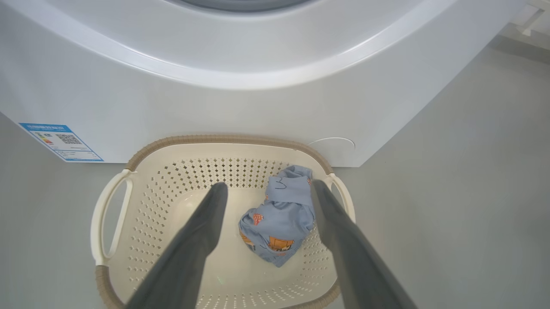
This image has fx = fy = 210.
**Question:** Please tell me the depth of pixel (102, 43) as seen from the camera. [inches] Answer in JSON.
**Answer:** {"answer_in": 7.7}

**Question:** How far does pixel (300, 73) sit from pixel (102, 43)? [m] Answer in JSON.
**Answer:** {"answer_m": 0.207}

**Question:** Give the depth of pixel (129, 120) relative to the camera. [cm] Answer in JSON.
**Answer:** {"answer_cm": 27.9}

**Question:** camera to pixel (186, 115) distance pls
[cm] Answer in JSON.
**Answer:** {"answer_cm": 28.1}

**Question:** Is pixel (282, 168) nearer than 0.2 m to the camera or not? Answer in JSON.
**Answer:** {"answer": false}

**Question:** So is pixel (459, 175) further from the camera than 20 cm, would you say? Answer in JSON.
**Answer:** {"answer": true}

